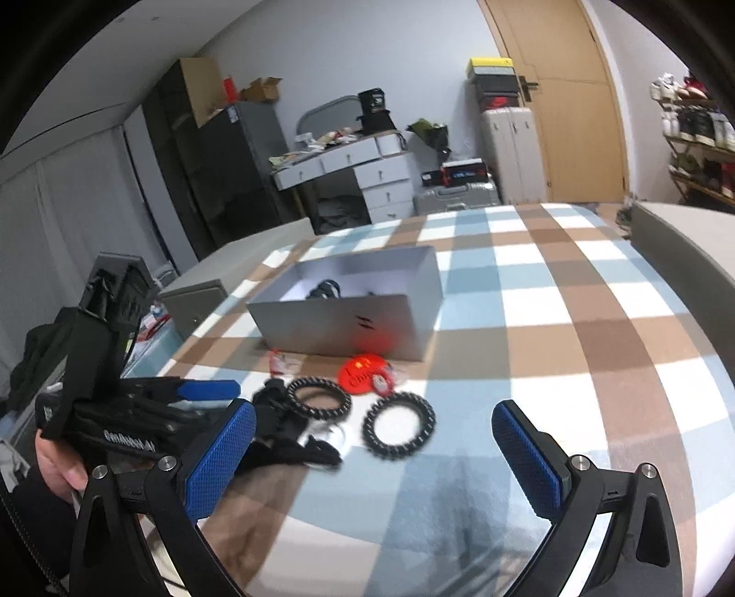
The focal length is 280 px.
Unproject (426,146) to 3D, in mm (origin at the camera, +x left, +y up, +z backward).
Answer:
(-373, 1251, -1752)

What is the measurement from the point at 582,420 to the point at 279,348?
290mm

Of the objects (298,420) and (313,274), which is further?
(313,274)

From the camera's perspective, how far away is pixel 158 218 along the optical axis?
233.4 centimetres

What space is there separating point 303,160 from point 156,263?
92.60 inches

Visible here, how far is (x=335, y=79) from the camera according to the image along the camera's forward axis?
1606mm

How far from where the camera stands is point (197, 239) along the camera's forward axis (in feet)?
7.887

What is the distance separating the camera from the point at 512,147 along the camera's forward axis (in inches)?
49.04

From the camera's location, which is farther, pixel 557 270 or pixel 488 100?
pixel 488 100

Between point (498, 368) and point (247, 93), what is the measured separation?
2699 millimetres

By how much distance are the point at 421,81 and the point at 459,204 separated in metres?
1.119

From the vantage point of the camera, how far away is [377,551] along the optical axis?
11.4 cm

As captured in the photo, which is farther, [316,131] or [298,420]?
[316,131]

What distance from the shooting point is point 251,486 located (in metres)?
0.165

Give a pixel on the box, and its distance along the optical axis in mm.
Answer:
(349, 317), 232 mm

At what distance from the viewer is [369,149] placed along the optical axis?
1523 mm

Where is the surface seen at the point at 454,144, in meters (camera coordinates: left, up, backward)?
(-0.581, 1.287, -1.750)

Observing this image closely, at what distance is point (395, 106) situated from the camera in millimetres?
1666
